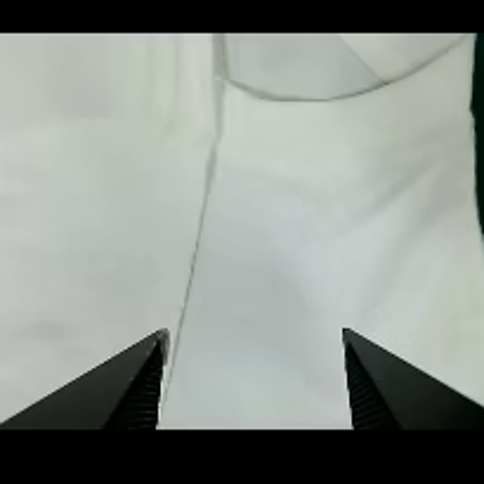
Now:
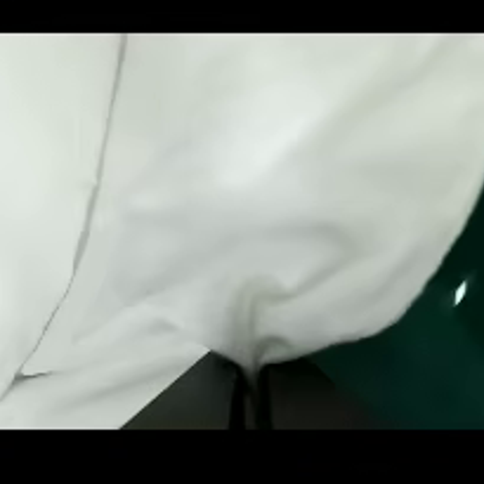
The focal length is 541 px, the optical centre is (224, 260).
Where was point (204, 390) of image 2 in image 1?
on the gripper
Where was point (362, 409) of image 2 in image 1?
on the gripper
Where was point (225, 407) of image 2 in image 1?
on the gripper
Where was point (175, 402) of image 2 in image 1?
on the gripper
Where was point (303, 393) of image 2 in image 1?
on the gripper
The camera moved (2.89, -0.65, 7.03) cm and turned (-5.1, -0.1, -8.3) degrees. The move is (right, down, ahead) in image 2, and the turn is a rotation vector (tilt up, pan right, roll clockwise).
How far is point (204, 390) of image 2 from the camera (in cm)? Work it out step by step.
Match in image 1: it moves with the camera, so can't triangulate
Estimated depth: about 12.1 cm
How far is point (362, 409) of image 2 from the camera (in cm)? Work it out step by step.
Match in image 1: it moves with the camera, so can't triangulate
Estimated depth: about 11.5 cm
